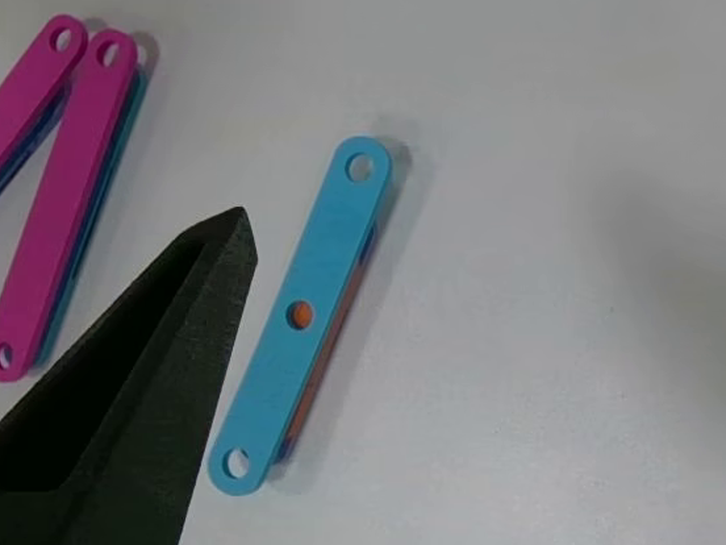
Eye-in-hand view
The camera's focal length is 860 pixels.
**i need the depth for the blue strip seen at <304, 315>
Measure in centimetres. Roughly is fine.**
28 cm

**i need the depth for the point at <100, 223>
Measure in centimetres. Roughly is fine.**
33 cm

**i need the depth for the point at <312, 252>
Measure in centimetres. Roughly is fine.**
28 cm

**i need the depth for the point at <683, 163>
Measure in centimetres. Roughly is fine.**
24 cm

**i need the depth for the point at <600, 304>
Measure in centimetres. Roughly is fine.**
25 cm

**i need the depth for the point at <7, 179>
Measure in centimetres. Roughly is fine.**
35 cm

